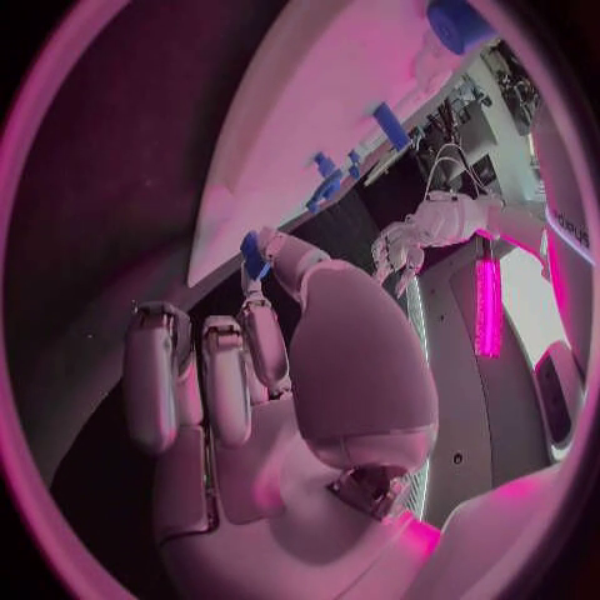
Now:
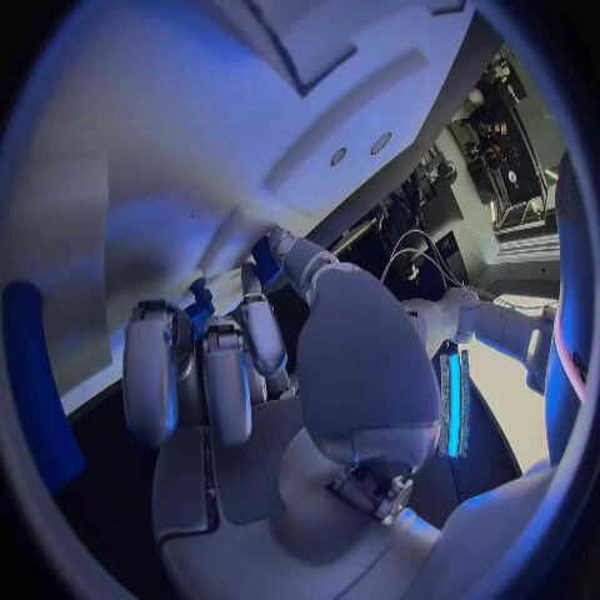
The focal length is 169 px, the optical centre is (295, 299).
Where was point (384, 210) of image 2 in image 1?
[420, 131]
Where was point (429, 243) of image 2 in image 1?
[465, 161]
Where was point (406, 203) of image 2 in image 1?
[442, 123]
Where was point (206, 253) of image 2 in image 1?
[368, 132]
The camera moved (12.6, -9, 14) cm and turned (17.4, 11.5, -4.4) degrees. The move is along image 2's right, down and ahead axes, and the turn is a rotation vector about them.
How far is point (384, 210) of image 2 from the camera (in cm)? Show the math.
Same point in image 1: (420, 131)
Lens distortion: too large to triangulate
Depth ≈ 107.4 cm
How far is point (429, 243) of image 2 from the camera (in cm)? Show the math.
Same point in image 1: (465, 161)
Lens distortion: too large to triangulate
Depth ≈ 53.9 cm
